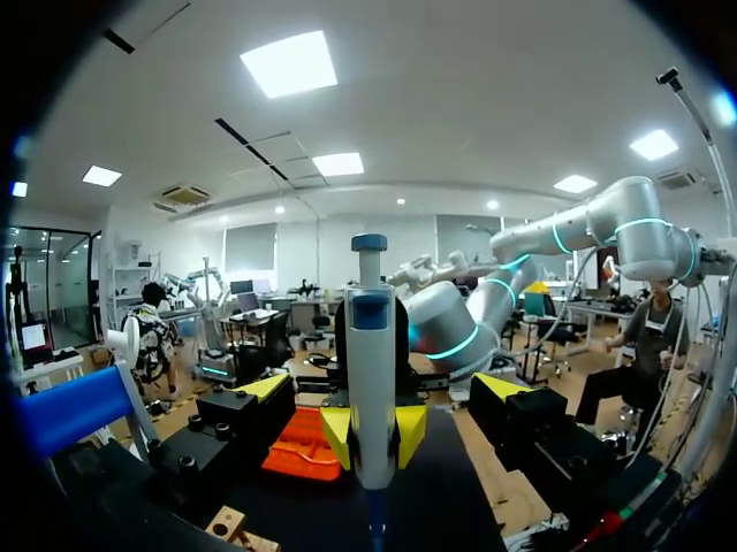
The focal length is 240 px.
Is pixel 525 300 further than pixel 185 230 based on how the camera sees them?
No

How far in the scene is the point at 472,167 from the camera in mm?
2920

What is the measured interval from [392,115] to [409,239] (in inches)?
132.04

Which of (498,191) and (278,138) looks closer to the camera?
(278,138)

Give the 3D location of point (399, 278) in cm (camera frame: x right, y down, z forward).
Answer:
(13.7, -6.7, 173.9)

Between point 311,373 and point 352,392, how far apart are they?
290.3cm

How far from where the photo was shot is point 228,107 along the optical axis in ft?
4.408

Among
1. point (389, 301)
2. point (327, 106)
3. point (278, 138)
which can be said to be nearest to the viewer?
point (389, 301)

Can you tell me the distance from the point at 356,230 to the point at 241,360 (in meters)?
3.662

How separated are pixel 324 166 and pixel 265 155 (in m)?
0.788

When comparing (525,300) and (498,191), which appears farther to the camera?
(498,191)

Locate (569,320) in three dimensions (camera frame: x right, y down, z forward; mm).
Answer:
(2630, 445, 2627)

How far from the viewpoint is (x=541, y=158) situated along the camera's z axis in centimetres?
227.8

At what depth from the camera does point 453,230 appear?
16.806ft

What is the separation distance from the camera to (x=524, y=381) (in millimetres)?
2047

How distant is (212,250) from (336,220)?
3.374 metres

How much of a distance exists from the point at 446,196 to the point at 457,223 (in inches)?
52.19

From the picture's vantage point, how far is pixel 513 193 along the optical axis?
3.510 meters

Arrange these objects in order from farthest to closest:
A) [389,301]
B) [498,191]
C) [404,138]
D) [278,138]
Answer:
[498,191]
[404,138]
[278,138]
[389,301]

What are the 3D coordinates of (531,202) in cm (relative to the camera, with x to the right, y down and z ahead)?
(289.3, -163.2, 381.6)

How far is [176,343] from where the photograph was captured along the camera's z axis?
110.76 inches

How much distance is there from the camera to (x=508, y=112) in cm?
156.9

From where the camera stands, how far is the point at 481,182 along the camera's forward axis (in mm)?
3420
